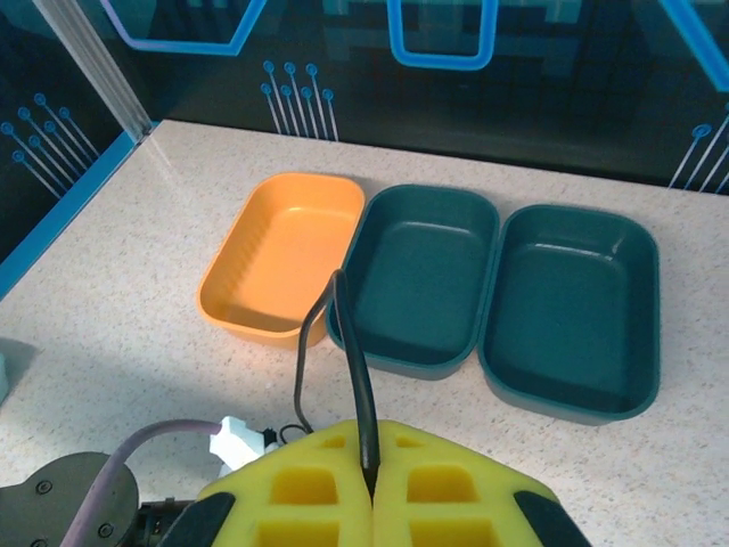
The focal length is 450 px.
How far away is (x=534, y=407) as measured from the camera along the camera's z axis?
0.428 meters

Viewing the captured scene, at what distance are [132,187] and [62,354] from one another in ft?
1.015

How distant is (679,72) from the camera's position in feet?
1.620

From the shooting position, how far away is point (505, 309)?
0.529 metres

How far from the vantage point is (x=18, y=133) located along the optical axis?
2.283ft

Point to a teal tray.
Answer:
(427, 193)

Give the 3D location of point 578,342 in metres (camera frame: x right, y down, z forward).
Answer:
(0.236, 0.072, 0.494)

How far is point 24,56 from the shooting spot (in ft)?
2.232

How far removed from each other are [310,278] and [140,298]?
0.243m

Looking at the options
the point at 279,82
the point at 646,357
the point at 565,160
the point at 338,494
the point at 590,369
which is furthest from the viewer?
the point at 279,82

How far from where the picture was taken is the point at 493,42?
538 mm

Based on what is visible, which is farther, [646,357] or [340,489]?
[646,357]

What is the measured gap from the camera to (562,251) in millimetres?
561

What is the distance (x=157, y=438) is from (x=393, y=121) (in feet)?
1.760

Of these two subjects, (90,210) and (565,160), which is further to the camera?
(90,210)

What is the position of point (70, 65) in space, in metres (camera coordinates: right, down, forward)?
(-0.502, -0.361, 0.748)

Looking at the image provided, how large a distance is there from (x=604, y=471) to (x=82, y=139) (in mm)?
937

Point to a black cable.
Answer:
[355,376]

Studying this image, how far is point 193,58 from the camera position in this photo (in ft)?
2.356
